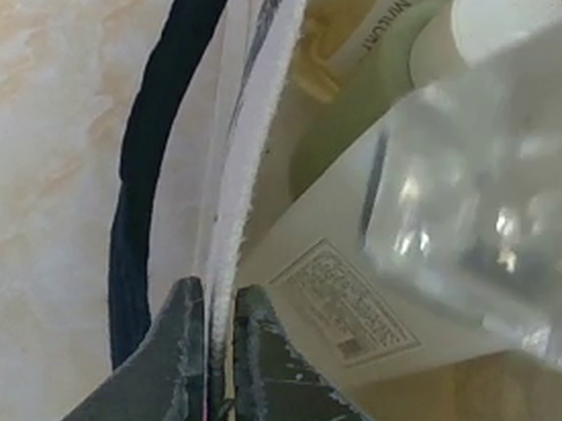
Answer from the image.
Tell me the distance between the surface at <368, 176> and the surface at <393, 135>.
about 14 millimeters
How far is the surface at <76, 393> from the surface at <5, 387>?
about 31 millimeters
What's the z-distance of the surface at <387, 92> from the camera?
about 292 millimeters
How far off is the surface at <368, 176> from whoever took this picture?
about 240 millimeters
